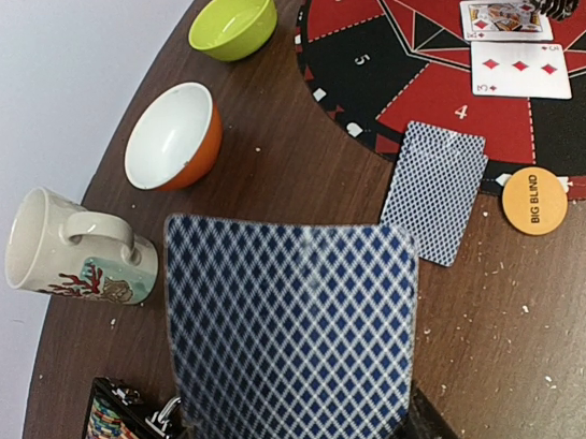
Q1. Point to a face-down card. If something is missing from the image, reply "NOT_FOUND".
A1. 434,192

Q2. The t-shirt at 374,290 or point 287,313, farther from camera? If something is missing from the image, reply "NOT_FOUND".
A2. NOT_FOUND

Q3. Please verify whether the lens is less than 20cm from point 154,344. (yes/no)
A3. No.

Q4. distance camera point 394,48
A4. It's roughly 30.7cm from the lens.

